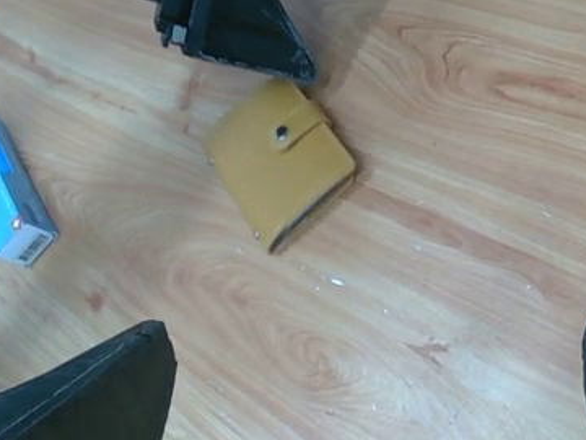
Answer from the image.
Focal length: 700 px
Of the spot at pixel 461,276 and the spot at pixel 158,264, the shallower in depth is the spot at pixel 461,276.
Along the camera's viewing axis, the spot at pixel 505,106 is 396mm out.
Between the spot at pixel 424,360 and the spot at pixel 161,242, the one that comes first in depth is the spot at pixel 424,360.
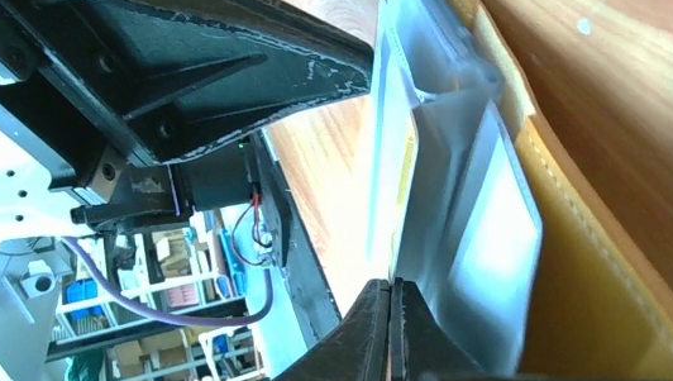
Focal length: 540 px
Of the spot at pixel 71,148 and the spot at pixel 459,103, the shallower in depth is the spot at pixel 459,103.
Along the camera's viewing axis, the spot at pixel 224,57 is 174mm out.
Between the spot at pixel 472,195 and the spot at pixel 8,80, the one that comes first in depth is the spot at pixel 472,195.
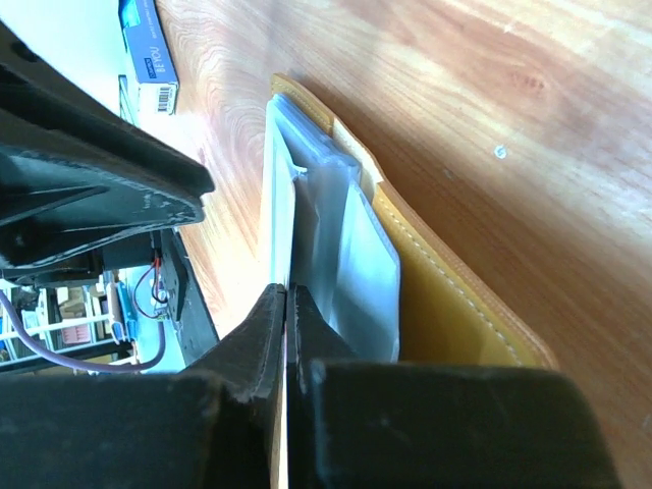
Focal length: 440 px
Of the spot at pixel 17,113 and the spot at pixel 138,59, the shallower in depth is the spot at pixel 17,113.
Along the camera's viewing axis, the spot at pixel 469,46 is 107mm out.
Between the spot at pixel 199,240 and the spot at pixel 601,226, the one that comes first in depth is the spot at pixel 601,226.
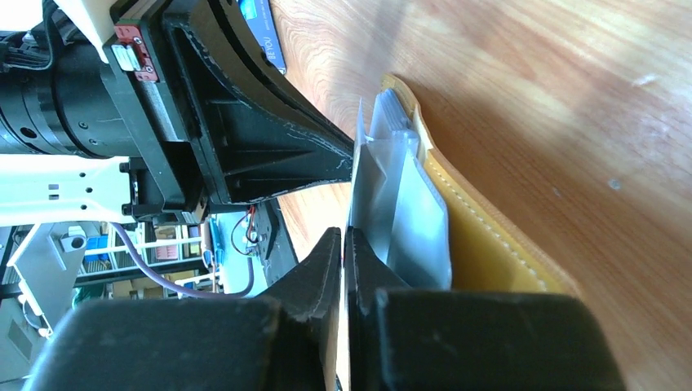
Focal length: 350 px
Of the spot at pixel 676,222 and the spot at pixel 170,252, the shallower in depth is the spot at pixel 676,222.
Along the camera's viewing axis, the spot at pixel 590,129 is 100mm out.
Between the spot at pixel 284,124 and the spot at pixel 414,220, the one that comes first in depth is the spot at pixel 414,220.
